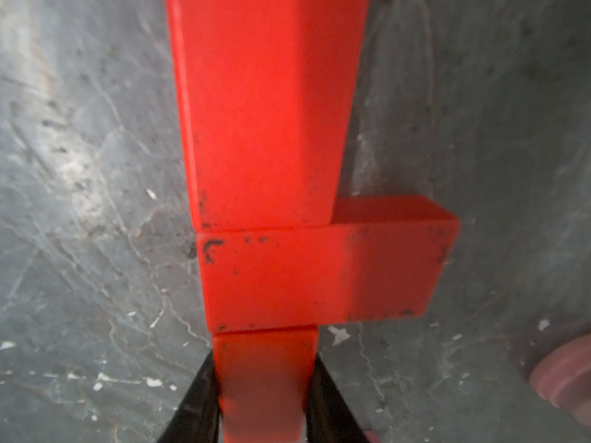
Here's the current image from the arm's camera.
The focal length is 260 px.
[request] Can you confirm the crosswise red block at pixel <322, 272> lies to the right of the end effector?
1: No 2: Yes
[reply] 2
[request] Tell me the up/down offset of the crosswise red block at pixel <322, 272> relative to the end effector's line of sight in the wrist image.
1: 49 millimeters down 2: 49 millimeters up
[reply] 2
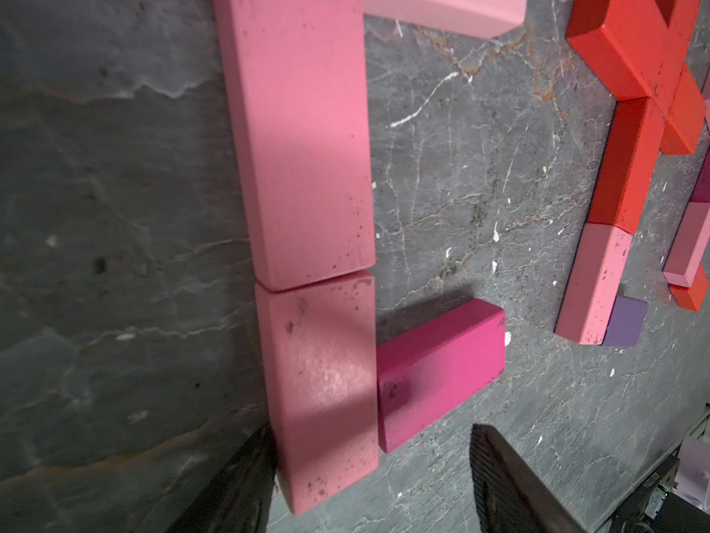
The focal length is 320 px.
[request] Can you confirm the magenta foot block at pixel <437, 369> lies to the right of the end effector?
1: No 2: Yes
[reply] 2
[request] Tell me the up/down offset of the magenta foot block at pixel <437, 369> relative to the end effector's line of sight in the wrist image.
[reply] 11 millimeters up
